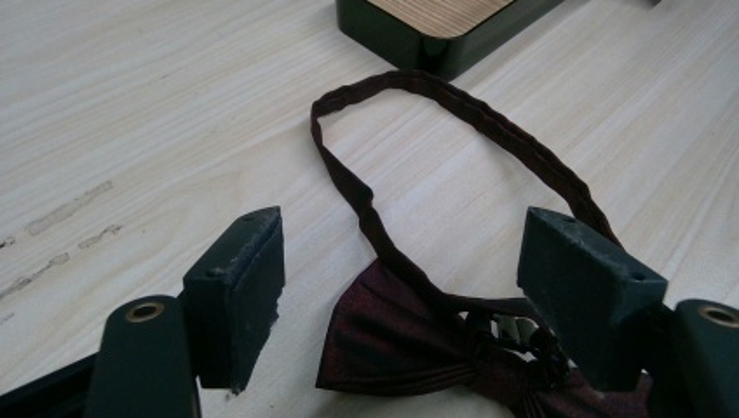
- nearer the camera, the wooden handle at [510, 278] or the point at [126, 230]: Not visible
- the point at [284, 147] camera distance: 7.7 inches
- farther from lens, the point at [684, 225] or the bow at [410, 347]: The point at [684, 225]
